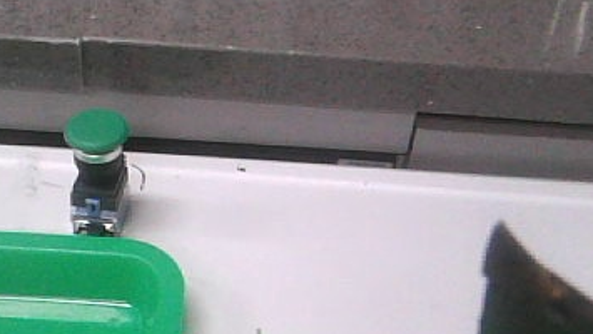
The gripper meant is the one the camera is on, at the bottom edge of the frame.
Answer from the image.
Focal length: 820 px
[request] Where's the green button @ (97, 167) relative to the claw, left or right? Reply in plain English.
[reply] Confirmed: left.
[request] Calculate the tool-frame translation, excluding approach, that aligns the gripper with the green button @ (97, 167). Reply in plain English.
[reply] It's 6.6 cm left and 13.8 cm down in the gripper's frame.
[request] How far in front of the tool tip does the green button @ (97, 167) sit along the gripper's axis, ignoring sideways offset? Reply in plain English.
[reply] The green button @ (97, 167) is 34.1 cm ahead.
